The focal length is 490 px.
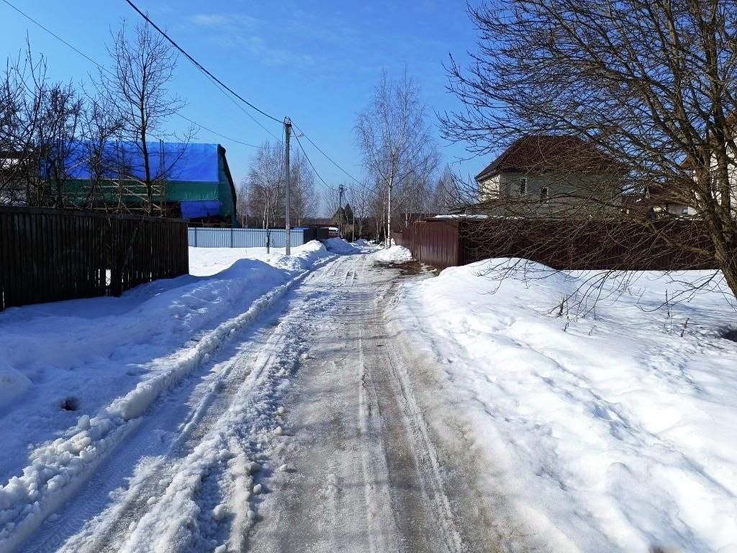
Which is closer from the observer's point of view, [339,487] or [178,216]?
[339,487]

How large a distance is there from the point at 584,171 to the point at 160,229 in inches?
380

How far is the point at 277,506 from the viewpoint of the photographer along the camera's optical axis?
3139mm

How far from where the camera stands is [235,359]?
632cm

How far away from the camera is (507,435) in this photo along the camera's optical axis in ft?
13.3

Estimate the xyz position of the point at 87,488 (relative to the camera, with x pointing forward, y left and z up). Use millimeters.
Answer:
(3238, 1866, -1407)

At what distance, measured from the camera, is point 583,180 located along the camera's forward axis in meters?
6.57

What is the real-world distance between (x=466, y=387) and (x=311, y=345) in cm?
271

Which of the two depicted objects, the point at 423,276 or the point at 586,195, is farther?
the point at 423,276

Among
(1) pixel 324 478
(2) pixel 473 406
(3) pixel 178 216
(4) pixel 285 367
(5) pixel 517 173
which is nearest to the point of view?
(1) pixel 324 478

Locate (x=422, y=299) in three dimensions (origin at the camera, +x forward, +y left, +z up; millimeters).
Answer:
(11594, -1291, -556)

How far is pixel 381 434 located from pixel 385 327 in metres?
4.58

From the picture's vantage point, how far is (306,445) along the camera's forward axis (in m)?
4.00

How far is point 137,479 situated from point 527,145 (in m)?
6.10

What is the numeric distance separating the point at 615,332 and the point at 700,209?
2.09m

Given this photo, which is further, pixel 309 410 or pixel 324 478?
pixel 309 410

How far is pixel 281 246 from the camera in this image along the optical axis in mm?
35938

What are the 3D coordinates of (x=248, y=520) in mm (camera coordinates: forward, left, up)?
(2963, 728, -1484)

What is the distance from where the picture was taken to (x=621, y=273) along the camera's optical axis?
8.34m

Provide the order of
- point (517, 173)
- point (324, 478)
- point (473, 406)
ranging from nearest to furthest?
point (324, 478) < point (473, 406) < point (517, 173)

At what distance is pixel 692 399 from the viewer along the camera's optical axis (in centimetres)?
438

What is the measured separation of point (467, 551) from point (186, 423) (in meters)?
2.66

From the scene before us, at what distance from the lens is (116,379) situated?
498 centimetres
